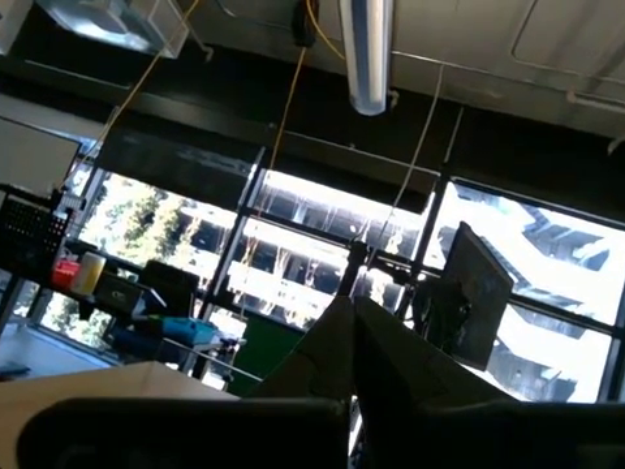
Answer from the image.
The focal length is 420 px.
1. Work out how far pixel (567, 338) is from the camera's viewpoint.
Estimated at 3.47 metres.
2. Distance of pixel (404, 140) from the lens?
Estimated at 3.76 metres.
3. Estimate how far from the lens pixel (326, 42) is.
The depth is 3.57 metres.
